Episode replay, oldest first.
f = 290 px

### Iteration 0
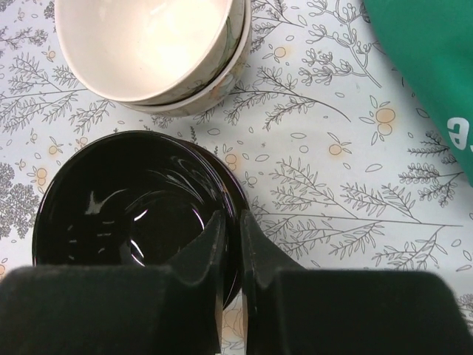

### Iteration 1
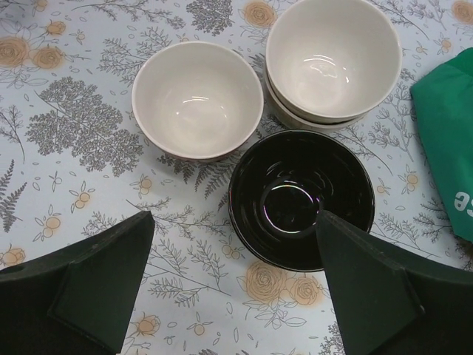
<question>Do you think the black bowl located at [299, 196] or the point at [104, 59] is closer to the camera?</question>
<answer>The black bowl located at [299, 196].</answer>
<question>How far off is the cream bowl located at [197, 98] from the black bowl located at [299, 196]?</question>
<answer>Approximately 15 cm.</answer>
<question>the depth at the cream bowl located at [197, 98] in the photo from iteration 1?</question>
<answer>Approximately 32 cm.</answer>
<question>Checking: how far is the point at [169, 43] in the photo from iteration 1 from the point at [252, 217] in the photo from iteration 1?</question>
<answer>Approximately 23 cm.</answer>
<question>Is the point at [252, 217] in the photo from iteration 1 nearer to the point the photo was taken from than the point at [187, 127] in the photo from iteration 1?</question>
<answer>Yes.</answer>
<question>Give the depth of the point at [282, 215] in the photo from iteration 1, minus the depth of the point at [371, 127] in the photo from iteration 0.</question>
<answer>6 cm.</answer>
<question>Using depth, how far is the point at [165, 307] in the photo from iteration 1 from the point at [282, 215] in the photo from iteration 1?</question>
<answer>Approximately 14 cm.</answer>
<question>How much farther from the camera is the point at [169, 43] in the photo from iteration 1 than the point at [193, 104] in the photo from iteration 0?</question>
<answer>16 cm.</answer>
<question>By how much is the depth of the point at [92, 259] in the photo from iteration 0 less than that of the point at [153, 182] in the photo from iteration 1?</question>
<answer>12 cm.</answer>
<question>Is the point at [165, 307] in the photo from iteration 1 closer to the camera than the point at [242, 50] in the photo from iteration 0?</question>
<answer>No.</answer>
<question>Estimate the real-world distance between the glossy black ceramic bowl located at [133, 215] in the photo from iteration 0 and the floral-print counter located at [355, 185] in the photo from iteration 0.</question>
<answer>Approximately 15 cm.</answer>
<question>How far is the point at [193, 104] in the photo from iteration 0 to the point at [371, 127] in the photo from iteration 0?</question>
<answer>Approximately 13 cm.</answer>
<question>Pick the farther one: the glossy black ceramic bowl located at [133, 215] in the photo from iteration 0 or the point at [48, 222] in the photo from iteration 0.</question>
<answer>The glossy black ceramic bowl located at [133, 215] in the photo from iteration 0.</answer>
